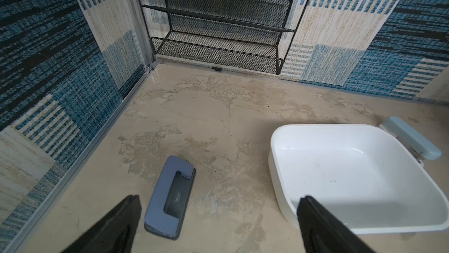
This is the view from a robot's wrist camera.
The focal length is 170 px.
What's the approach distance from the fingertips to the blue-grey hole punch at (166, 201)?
9.9 cm
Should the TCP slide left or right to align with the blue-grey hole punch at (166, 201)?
left
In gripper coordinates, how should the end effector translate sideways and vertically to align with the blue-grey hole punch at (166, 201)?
left 8.0 cm; down 13.6 cm
